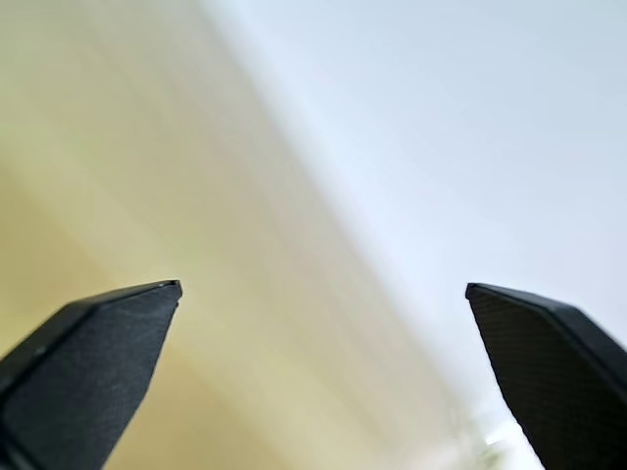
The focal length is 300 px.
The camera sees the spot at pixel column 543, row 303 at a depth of 3 inches.
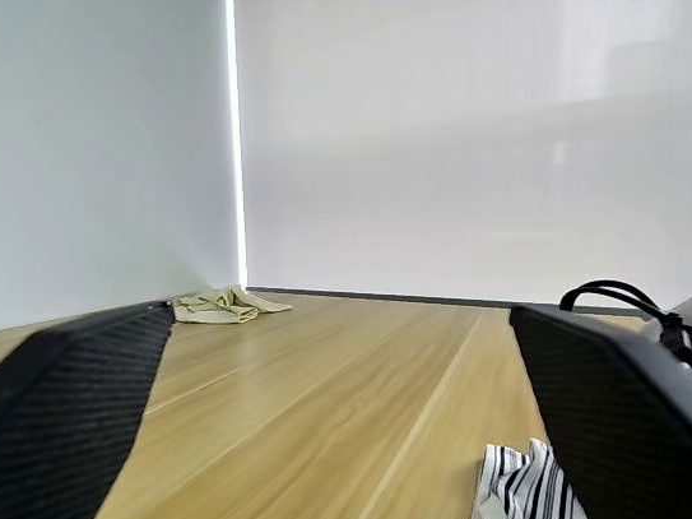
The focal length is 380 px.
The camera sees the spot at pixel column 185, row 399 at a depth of 16 inches.
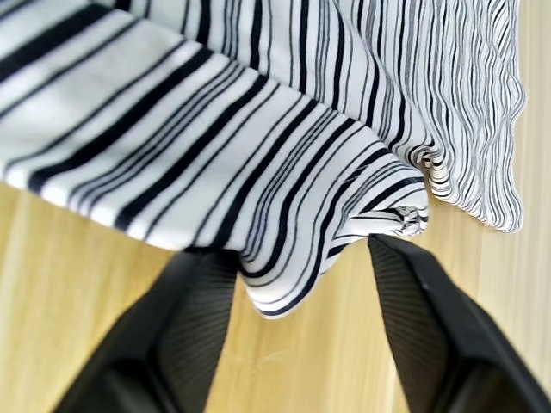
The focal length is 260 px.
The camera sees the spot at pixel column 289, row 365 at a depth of 5 inches.
